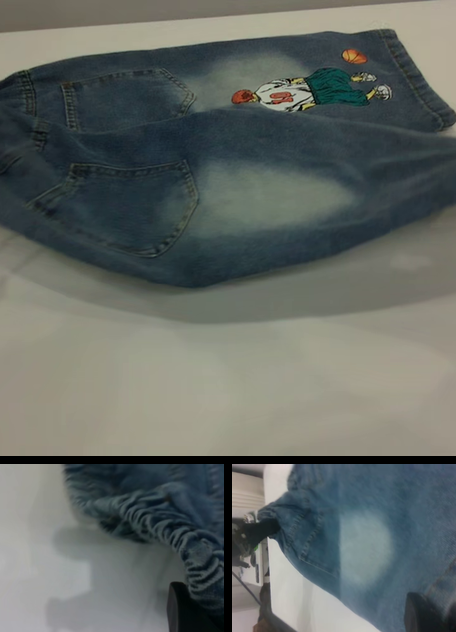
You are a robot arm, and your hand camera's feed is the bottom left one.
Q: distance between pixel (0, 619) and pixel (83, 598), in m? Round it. approx 0.07 meters
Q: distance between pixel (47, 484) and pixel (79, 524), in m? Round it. approx 0.05 meters
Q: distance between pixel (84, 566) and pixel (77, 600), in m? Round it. approx 0.03 meters
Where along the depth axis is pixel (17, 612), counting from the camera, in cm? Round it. Roughly 20 centimeters from the viewpoint.
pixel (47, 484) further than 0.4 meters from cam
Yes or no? No
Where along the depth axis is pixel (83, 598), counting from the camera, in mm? It's 202 millimeters away.
